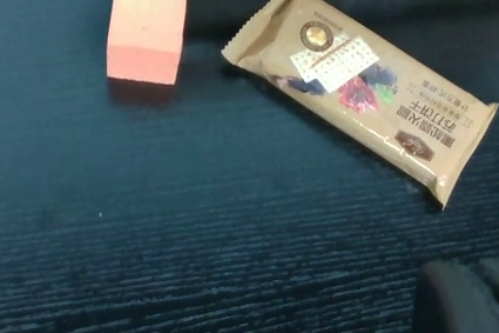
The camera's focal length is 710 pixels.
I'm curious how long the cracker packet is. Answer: around 0.130 m
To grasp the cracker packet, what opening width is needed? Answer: around 0.054 m
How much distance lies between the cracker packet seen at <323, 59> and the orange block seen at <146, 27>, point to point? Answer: around 0.094 m
